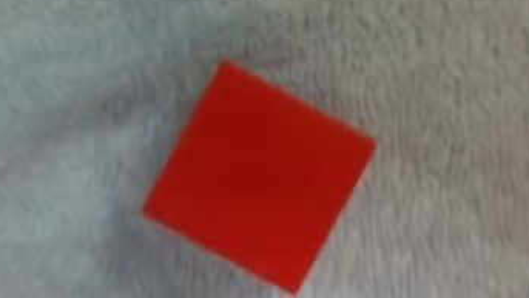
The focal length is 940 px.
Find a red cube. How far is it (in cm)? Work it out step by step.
Position in the image: (258, 181)
Opposite edges: (218, 254), (301, 101)
Size in pixels = √((301 − 218)² + (254 − 101)²) = 174 px
Real size ≈ 3.8 cm
Distance from the camera = focal length × real size ÷ size in pixels = 940 × 3.8 ÷ 174 = 20.5 cm
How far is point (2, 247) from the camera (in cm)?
24.5
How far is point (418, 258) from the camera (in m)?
0.240
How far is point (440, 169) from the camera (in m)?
0.240
